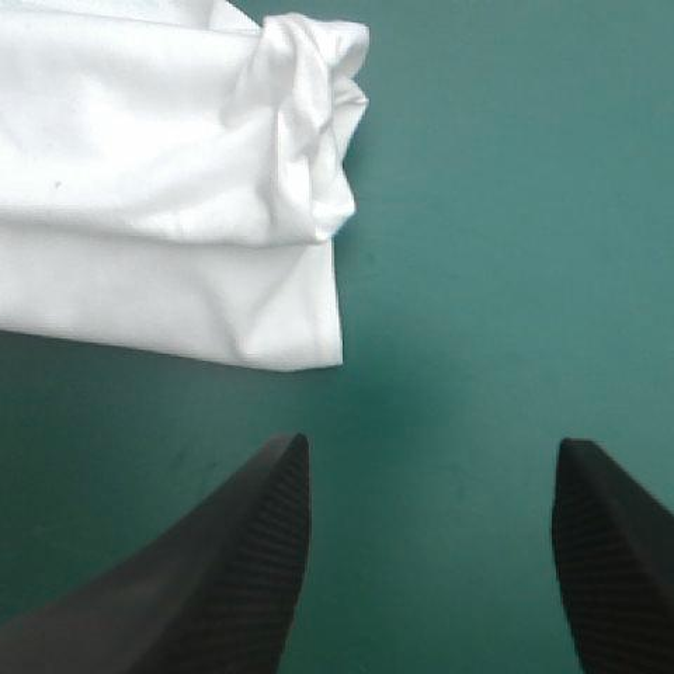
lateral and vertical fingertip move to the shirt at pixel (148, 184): 9.8 centimeters to the left; 2.7 centimeters up
